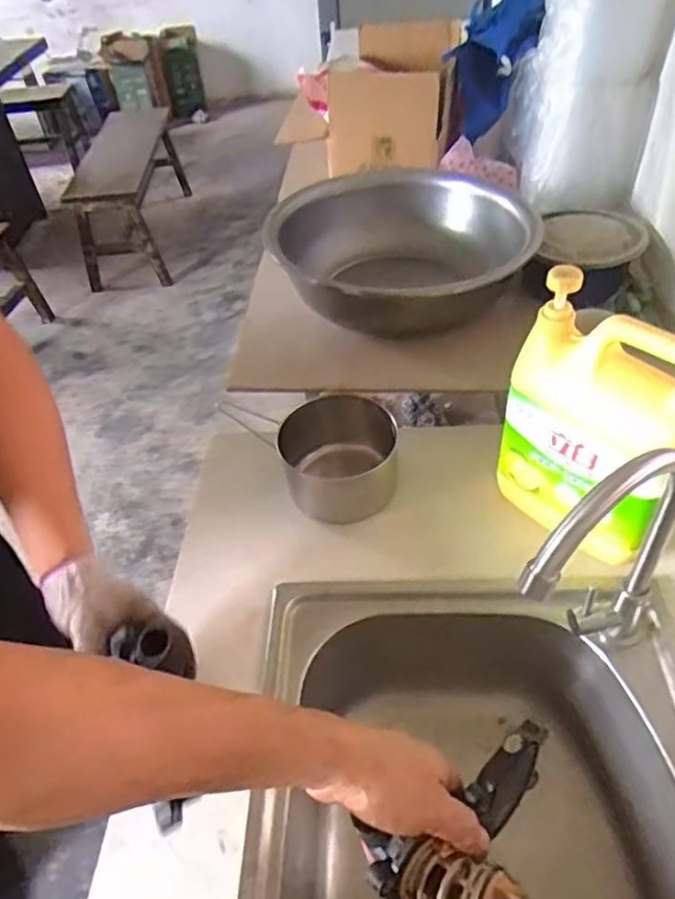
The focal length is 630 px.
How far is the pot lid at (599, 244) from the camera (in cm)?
91.1
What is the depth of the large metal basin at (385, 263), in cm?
95.0
